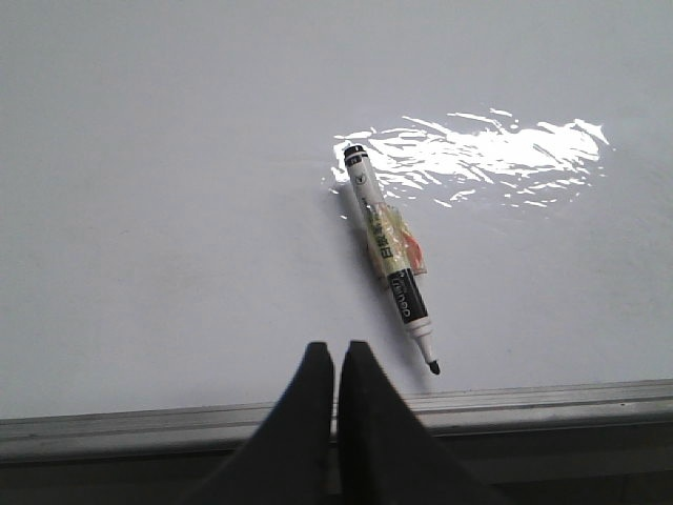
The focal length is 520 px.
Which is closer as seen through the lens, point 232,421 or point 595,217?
point 232,421

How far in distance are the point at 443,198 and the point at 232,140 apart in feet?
0.46

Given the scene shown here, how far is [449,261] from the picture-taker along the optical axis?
0.31m

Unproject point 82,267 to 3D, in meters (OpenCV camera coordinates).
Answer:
(-0.144, 0.020, 0.295)

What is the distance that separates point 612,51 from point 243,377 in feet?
1.11

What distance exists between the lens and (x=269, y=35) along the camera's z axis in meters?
0.36

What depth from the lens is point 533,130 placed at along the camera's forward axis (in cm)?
35.1

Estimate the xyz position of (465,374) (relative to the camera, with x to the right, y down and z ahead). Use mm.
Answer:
(71, 79, 290)

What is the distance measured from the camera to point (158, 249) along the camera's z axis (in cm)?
30.2

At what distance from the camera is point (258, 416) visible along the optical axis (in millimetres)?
272

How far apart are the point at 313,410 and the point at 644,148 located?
1.151ft

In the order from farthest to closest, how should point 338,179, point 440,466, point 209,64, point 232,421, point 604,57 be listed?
point 604,57 → point 209,64 → point 338,179 → point 232,421 → point 440,466

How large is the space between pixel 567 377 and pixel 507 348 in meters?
0.04

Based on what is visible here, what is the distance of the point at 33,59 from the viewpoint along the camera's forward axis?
13.55 inches

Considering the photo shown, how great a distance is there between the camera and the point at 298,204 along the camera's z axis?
319 millimetres

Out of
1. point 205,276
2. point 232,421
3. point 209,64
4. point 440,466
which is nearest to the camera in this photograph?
point 440,466

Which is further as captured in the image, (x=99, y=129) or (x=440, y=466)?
(x=99, y=129)

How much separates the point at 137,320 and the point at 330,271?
0.362 ft

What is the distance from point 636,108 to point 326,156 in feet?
0.72

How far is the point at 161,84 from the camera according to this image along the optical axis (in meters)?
0.34

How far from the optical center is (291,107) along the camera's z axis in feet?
1.13

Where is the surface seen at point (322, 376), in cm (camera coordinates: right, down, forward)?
(-0.3, 2.6, 9.4)

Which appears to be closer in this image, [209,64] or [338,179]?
[338,179]
